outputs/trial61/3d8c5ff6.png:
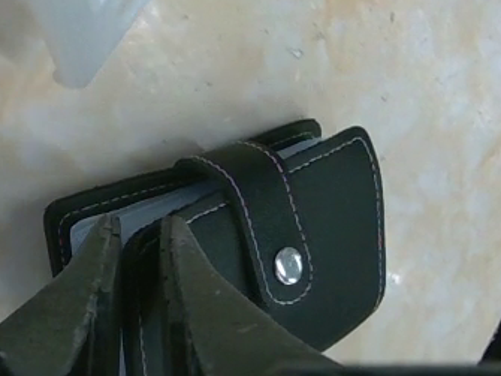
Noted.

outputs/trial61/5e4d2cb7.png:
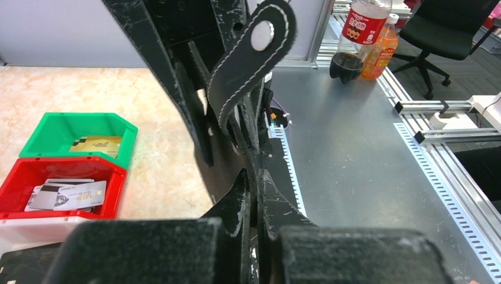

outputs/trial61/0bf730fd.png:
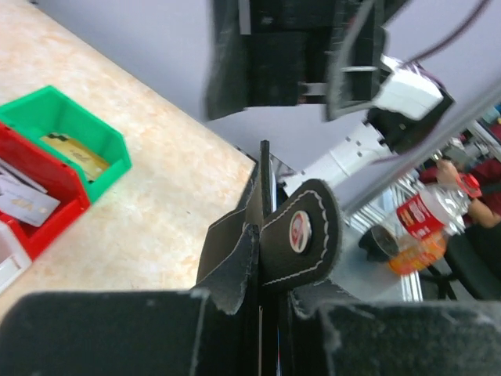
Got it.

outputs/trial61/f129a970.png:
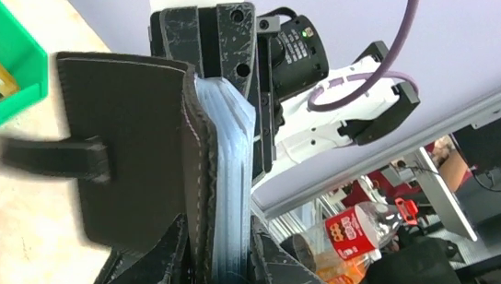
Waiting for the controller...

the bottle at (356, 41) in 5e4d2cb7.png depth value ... 0.736 m.
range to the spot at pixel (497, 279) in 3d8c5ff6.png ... 0.312 m.
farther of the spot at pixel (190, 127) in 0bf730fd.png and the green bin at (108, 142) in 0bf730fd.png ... The spot at pixel (190, 127) in 0bf730fd.png.
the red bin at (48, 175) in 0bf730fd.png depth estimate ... 0.513 m.
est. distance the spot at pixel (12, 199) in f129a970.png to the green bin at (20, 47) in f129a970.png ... 0.208 m.
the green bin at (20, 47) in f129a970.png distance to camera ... 0.521 m.
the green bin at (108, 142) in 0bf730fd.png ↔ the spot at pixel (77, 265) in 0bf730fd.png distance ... 0.220 m.
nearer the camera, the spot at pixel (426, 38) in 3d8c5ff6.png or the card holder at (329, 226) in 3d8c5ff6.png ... The card holder at (329, 226) in 3d8c5ff6.png.
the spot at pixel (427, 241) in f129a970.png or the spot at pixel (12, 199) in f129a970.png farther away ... The spot at pixel (427, 241) in f129a970.png.
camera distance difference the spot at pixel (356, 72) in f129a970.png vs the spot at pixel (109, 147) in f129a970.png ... 0.297 m.
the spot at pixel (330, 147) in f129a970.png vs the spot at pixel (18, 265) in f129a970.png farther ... The spot at pixel (330, 147) in f129a970.png.
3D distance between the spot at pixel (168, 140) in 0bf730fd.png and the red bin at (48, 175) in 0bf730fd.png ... 0.306 m.
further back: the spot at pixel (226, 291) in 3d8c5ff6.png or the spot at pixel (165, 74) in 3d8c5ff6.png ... The spot at pixel (165, 74) in 3d8c5ff6.png.
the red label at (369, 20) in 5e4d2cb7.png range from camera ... 0.687 m.
